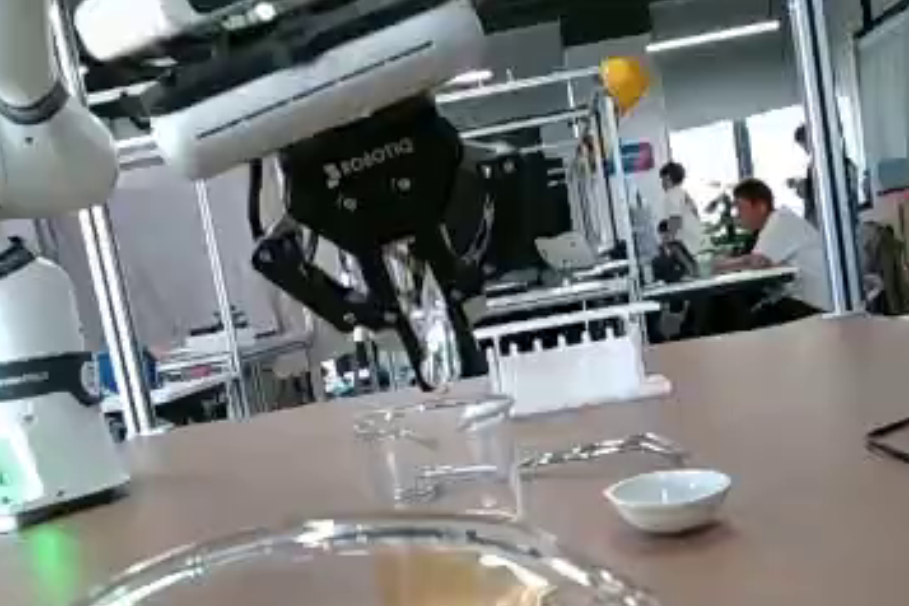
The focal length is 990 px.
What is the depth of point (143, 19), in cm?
34.7
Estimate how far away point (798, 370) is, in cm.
106.6
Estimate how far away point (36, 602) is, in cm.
63.7
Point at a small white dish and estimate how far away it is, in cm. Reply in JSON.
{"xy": [668, 500], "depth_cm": 54.6}
